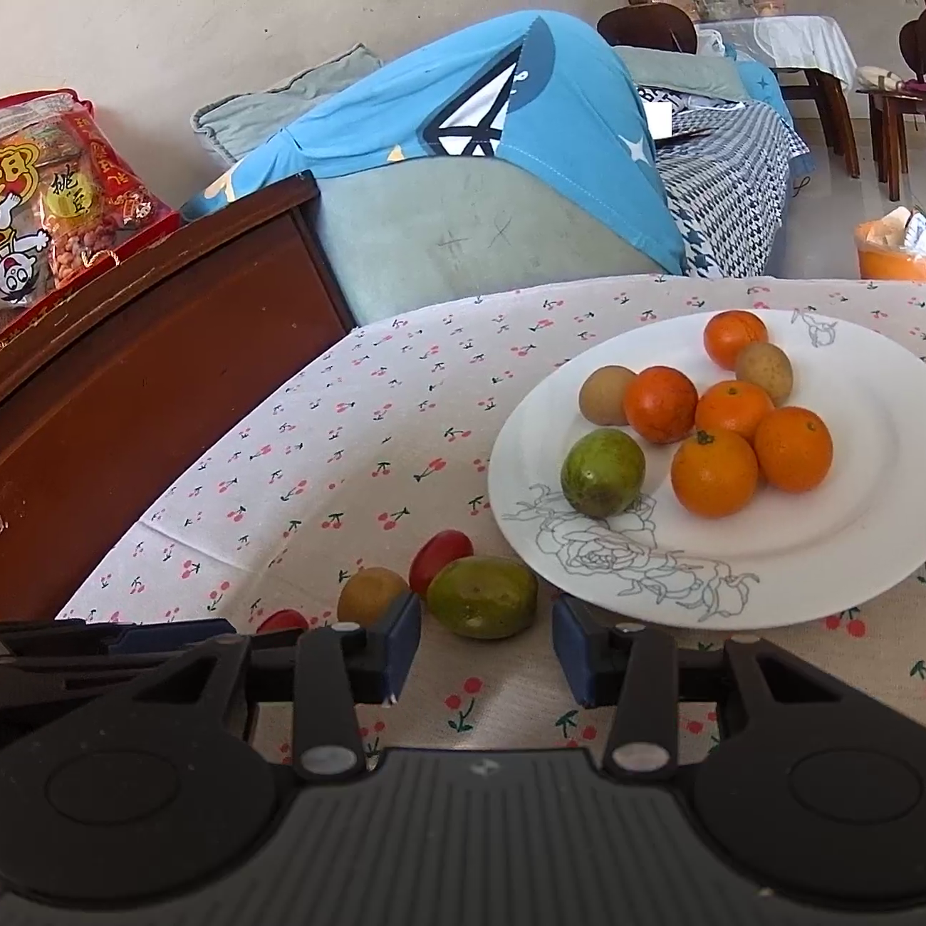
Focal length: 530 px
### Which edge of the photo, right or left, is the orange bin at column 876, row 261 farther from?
Left.

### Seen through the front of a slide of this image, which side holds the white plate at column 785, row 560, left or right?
Right.

